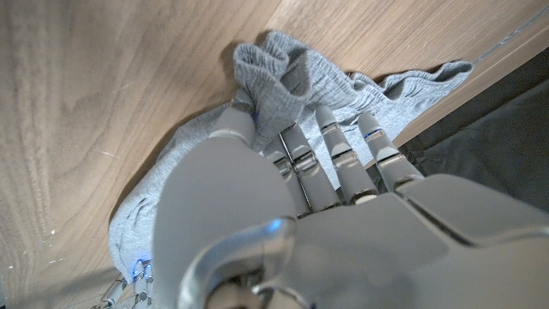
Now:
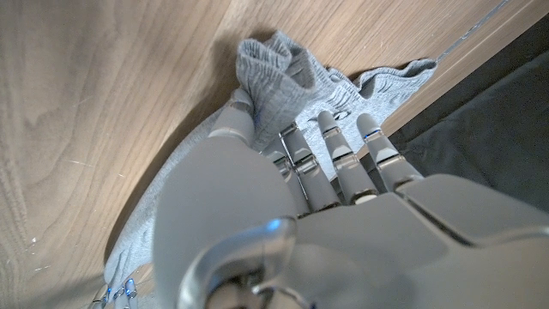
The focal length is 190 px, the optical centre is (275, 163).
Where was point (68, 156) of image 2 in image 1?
[99, 146]
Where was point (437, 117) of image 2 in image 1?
[458, 125]
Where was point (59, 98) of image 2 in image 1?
[100, 82]
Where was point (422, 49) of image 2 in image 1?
[461, 52]
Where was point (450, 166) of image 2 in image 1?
[470, 175]
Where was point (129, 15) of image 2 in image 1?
out of view
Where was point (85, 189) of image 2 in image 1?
[110, 182]
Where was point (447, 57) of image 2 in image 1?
[481, 62]
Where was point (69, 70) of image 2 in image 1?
[116, 51]
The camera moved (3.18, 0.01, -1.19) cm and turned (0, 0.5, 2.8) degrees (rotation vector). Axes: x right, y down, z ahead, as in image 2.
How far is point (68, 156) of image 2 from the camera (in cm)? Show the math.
In image 1: (99, 146)
Lens distortion: small
Without the rotation = (99, 146) rotated by (0, -0.5, -2.8) degrees = (95, 155)
Disparity in x = 95 - 68 = 27 px
Pixels from centre = 95 - 275 = -180 px
Depth = (focal length * move right - pixels from centre * move ahead) / disparity = (190 * 3.18 - (-180) * (-1.19)) / 27 = (604.2 - 214.2) / 27 = 390 / 27 = 14.4 cm
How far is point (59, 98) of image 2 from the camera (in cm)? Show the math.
In image 1: (100, 82)
Lens distortion: small, but non-square pixels can throw off triangulation
Depth ≈ 11.4 cm
